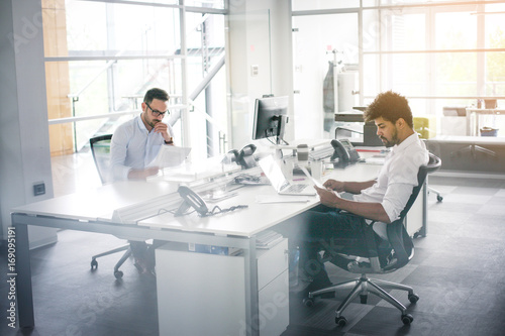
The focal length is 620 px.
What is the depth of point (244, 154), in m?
4.85
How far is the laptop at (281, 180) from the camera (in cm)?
409.8
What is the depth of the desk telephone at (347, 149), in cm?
530.5
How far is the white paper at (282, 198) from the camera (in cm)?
383.4
